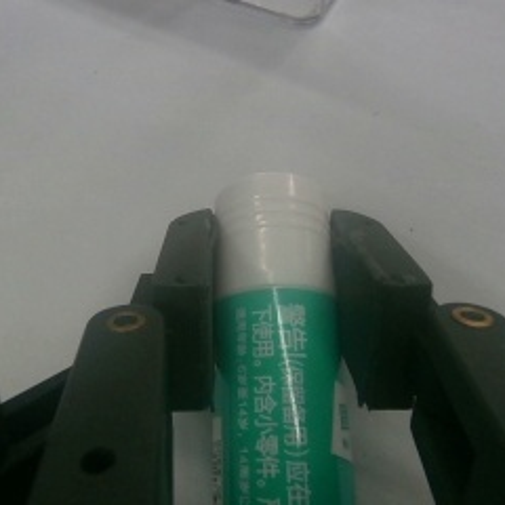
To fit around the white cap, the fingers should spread two centimetres.
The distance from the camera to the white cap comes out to nine centimetres.
